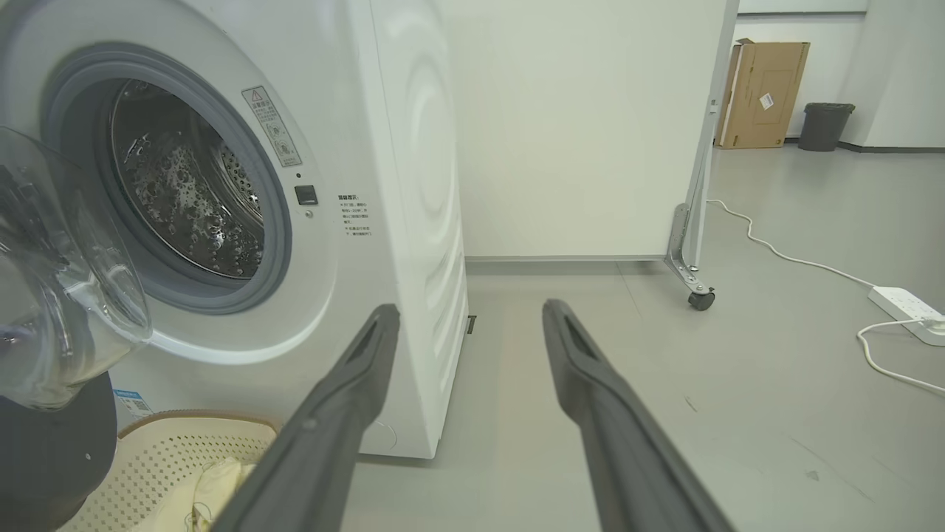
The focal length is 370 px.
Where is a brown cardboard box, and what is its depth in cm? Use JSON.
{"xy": [765, 93], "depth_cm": 241.5}
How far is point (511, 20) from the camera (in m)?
0.826
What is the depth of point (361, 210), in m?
0.383
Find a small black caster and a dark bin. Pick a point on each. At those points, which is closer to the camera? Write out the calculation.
Small black caster: pixel (700, 300), depth ≈ 91.6 cm
Dark bin: pixel (825, 125), depth ≈ 242.5 cm
Depths: 91.6 < 242.5
Closer to the camera: small black caster
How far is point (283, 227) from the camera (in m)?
0.423
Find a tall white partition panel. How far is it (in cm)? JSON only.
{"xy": [576, 125], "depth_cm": 91.8}
